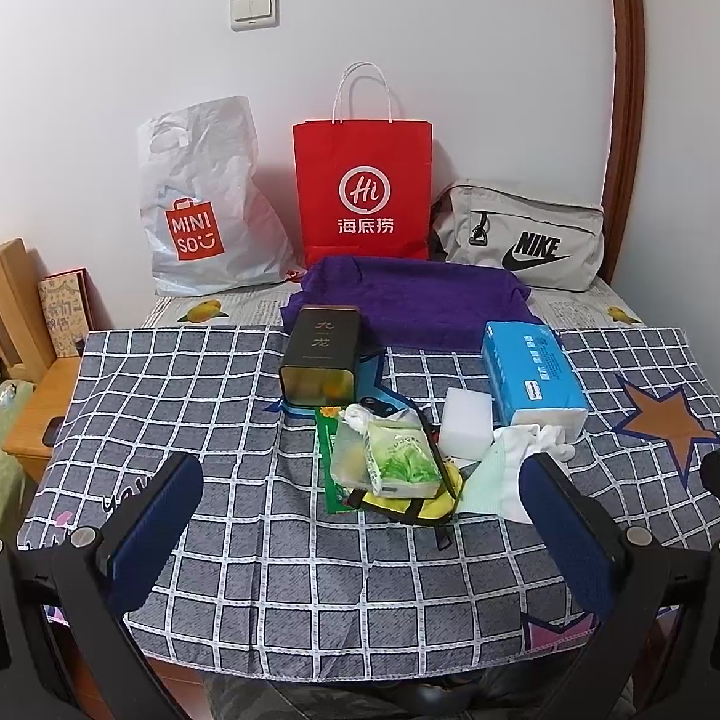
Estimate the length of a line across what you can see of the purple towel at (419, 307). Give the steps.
Real size ≈ 37.1 cm
Edges: (285, 301), (534, 313)
Size in the image = √((534 − 285)² + (313 − 301)²) = 249 px
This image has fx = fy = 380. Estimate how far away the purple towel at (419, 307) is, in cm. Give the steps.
Distance from the camera = focal length × real size / size in the image = 380 × 37.1 / 249 = 56.6 cm
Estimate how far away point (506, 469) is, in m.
0.29
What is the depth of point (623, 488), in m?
0.29
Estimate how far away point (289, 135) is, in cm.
63.6
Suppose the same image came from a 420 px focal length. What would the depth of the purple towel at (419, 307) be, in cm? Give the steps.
Distance from the camera = focal length × real size / size in the image = 420 × 37.1 / 249 = 62.6 cm
